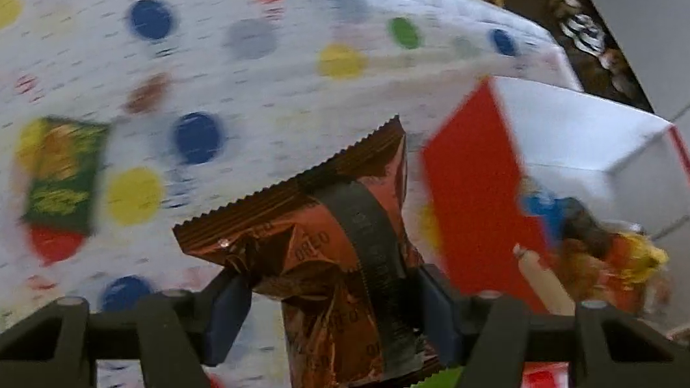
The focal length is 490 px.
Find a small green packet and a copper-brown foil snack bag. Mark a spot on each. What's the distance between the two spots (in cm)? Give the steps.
Small green packet: pixel (62, 188), depth ≈ 27.3 cm
Copper-brown foil snack bag: pixel (322, 244), depth ≈ 13.2 cm
Offset in the image plane ≈ 17.0 cm
Depth offset = 27.3 - 13.2 = 14.1 cm
Straight-line distance = √(offset in the image plane² + depth offset²) = √(17.0² + 14.1²) = 22.1 cm
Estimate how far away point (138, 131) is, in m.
0.325
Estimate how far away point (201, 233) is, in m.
0.135
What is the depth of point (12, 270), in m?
0.243
